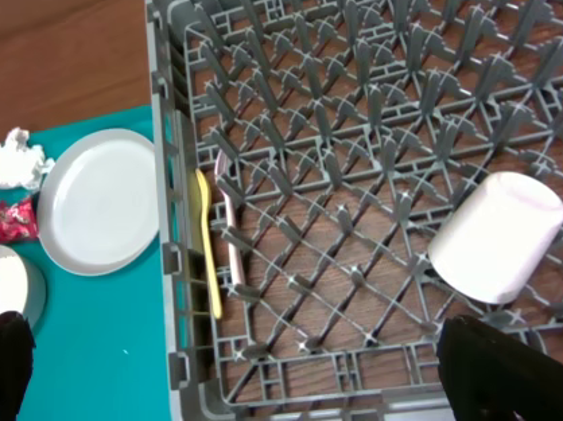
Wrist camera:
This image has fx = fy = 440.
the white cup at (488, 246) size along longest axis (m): 0.101
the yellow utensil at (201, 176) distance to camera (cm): 47.7
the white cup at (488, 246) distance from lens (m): 0.327
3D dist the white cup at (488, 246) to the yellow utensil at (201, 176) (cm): 27.7
